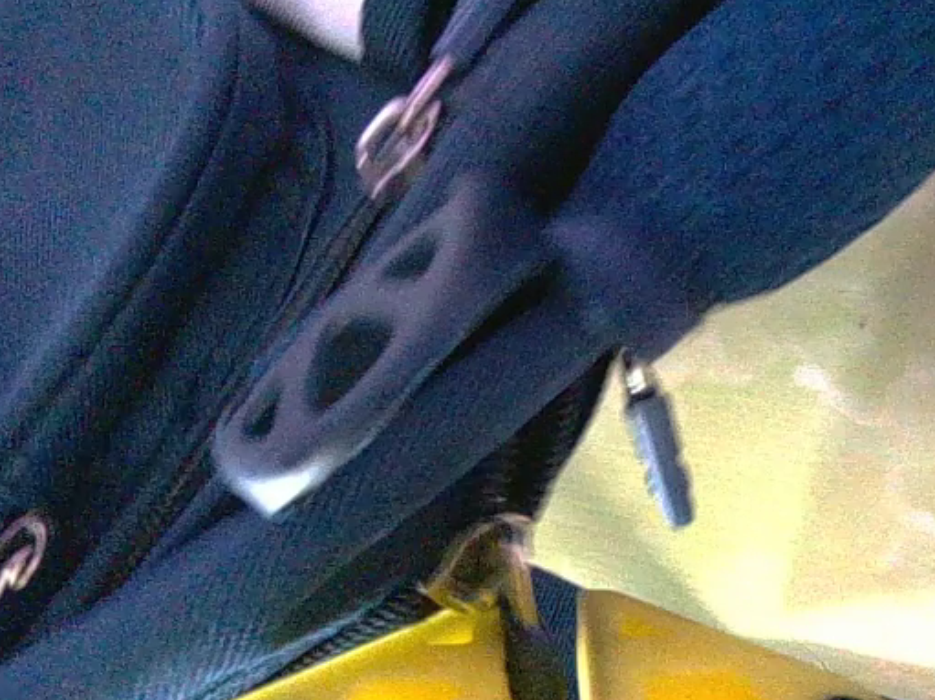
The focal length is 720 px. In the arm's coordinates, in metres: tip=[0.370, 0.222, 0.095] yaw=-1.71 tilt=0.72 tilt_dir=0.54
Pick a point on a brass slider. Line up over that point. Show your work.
Brass slider: at (476, 563)
Where the gripper would land: (715, 536)
Offset right in the image ≈ -0.006 m
Offset up in the image ≈ 0.009 m, ignoring height (the point only appears below the landing spot because of the viewpoint)
Image right, in the arm's axes = (cos(yaw), sin(yaw)) = (cos(-1.71), sin(-1.71)) = (-0.139, -0.990)
Image up, in the arm's axes = (-sin(yaw), cos(yaw)) = (0.990, -0.139)
Move = offset right * image right + offset up * image up = -0.006 * (-0.139, -0.990) + 0.009 * (0.990, -0.139) = (0.010, 0.005) m
Goal = tip + move = (0.370, 0.222) + (0.010, 0.005) = (0.380, 0.227) m
Distance to move = sqrt(0.010^2 + 0.005^2) = 0.011 m
Lined up to begin with (within 0.02 m)? 0.011 < 0.02, so yes
